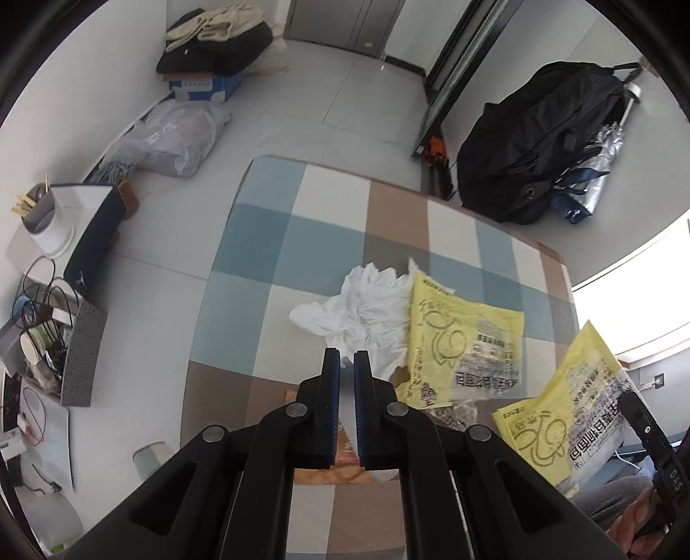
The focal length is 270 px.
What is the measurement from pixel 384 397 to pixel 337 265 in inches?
5.13

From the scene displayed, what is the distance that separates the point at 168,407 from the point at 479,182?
82.4 cm

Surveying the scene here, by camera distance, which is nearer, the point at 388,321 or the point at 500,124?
the point at 388,321

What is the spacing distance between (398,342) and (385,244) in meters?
0.087

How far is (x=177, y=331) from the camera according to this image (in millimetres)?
534

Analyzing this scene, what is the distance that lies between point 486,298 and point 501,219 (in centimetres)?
35.6

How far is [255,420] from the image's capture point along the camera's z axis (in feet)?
0.481

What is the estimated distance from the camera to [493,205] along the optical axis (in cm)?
45.5

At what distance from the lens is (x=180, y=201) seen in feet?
2.124

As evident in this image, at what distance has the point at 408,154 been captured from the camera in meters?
1.000

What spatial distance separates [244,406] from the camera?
148 mm

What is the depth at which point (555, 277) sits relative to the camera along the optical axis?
0.287 m

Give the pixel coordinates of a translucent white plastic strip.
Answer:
(346, 414)

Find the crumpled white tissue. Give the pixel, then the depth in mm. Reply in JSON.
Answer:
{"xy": [367, 308], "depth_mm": 179}

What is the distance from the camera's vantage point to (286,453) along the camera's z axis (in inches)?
2.42

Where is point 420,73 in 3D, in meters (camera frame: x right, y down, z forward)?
(0.639, -1.842, 1.584)

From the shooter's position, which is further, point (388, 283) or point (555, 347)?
point (555, 347)

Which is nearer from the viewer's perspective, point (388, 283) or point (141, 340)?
point (388, 283)

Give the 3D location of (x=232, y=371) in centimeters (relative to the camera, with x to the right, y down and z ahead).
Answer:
(-7.1, 4.9, 15.4)
